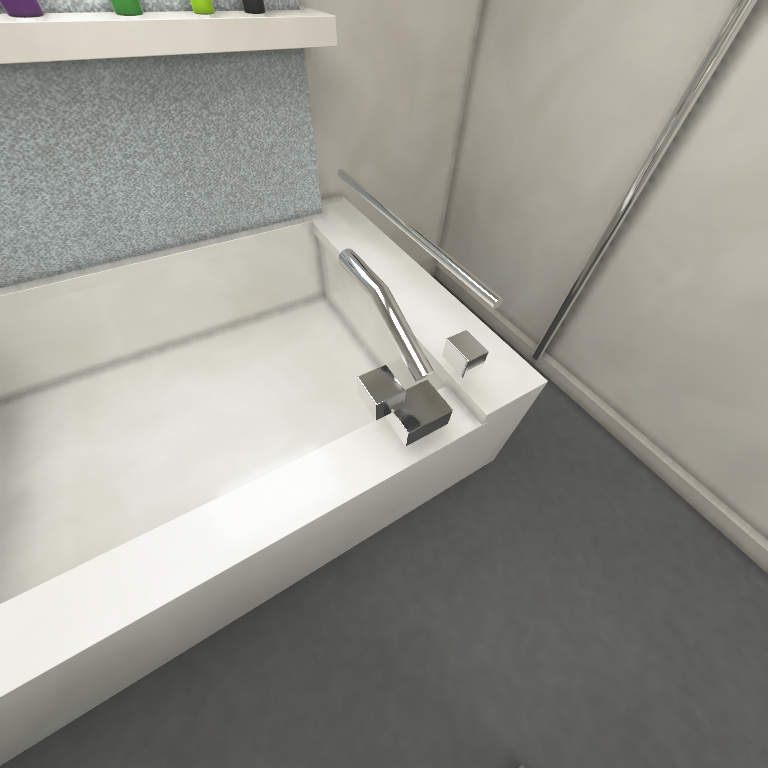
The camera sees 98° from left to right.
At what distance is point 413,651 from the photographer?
1.009 m

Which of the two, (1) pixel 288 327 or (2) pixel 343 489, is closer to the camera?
(2) pixel 343 489

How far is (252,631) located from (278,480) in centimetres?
63.0

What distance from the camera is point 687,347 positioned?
3.768ft

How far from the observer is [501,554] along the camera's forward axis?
1.182 meters

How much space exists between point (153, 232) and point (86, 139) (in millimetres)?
281

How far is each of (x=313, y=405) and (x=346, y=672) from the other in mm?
838

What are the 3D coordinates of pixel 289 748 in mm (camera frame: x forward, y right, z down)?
(879, -250, 965)

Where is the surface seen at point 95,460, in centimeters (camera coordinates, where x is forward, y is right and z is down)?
(111.4, -96.8, 25.7)

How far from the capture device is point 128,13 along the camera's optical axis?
2.517ft

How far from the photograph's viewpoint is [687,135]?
0.947 m

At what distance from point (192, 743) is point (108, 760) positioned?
20.5 centimetres

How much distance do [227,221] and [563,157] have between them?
129.5 cm

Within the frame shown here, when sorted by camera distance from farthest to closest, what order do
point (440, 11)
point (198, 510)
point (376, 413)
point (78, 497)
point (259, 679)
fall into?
point (440, 11) > point (78, 497) > point (259, 679) > point (198, 510) > point (376, 413)

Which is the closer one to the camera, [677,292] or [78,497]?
[78,497]

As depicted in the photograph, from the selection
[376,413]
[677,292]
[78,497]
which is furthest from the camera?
[677,292]

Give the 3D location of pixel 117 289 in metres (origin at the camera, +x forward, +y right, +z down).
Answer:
(1.187, -0.953, -0.338)

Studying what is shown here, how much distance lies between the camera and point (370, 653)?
1003mm

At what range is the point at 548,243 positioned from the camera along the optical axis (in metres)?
1.445

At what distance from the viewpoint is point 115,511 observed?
1.017 m

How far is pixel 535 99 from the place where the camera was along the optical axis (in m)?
1.261

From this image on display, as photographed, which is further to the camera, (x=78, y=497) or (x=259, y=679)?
(x=78, y=497)

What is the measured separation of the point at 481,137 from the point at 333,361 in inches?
48.71
